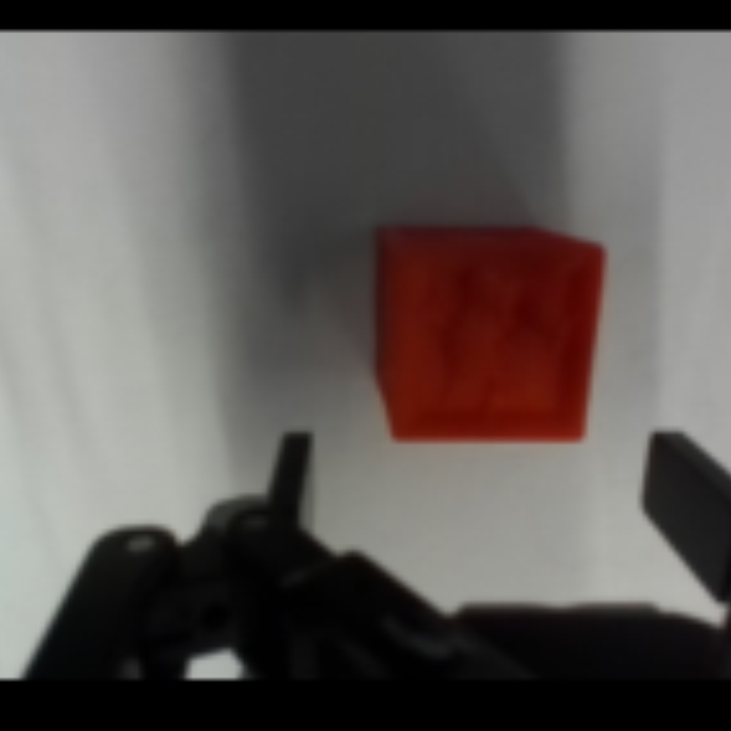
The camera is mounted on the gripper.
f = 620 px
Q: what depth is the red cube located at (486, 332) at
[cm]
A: 16.8
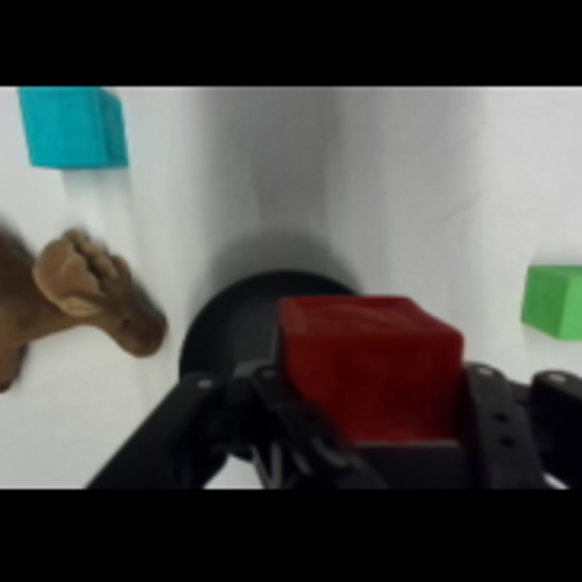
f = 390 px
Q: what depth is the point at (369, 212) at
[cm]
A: 35.5
